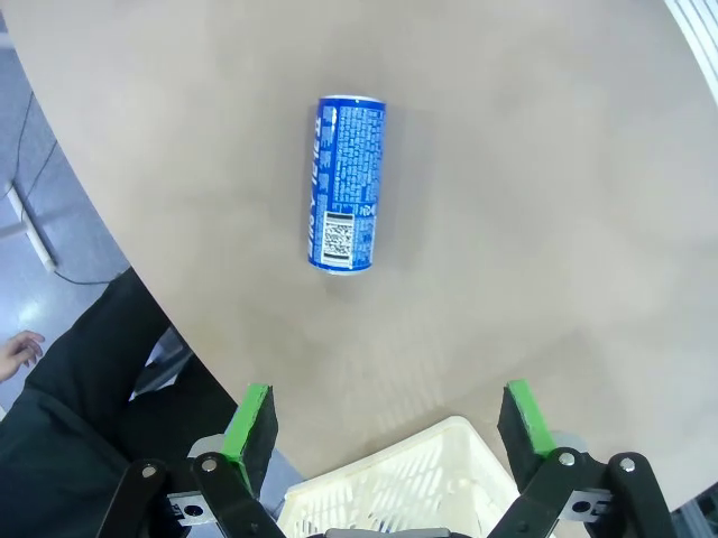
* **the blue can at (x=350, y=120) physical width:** 0.05 m.
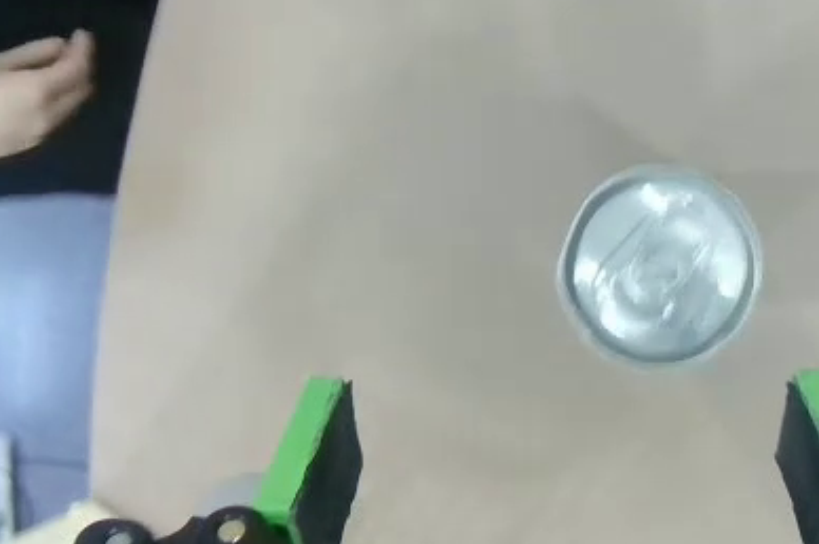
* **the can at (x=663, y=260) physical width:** 0.05 m.
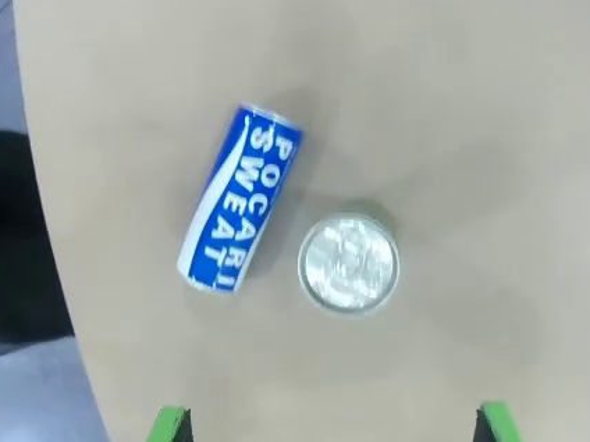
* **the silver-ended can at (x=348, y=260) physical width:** 0.05 m.
